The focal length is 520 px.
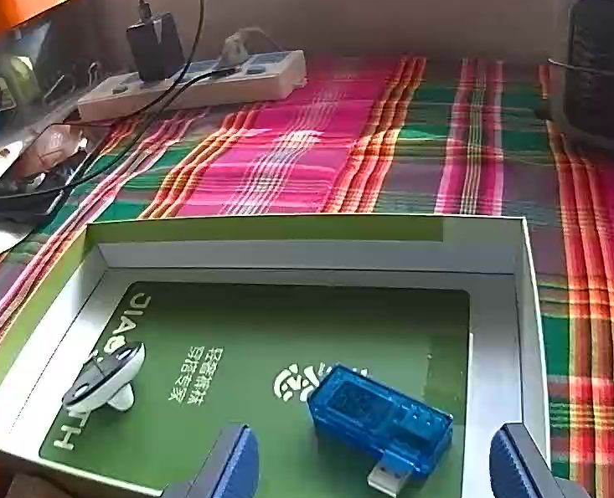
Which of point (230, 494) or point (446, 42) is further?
point (446, 42)

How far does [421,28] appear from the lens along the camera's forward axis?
20.21 inches

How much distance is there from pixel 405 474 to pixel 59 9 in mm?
702

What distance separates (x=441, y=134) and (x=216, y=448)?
0.316 m

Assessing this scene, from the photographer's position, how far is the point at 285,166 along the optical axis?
35.4cm

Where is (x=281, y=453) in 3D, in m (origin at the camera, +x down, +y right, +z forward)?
(0.078, -0.011, 0.188)

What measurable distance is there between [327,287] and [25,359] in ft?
0.530

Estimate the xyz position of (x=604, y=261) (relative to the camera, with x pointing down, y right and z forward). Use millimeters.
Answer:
(4, 154, 238)

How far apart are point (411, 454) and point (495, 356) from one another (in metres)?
0.063

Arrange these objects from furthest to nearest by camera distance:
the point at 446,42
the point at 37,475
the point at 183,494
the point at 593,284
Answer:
the point at 446,42, the point at 593,284, the point at 37,475, the point at 183,494

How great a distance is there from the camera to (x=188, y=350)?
23.9 cm

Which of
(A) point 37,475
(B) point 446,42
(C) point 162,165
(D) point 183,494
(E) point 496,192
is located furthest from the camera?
(B) point 446,42

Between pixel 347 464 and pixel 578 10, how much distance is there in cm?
30.3

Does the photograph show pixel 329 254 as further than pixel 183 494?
Yes

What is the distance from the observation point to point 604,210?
27.1cm

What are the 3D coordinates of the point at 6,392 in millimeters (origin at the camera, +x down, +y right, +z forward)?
(65, -152, 218)

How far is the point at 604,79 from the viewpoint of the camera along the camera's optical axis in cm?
28.7

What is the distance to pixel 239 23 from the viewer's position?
593mm

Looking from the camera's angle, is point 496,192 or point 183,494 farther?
point 496,192

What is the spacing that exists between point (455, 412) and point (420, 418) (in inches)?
0.87

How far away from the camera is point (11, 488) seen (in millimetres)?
172

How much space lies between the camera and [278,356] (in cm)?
22.6

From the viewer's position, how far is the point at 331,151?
1.207 feet
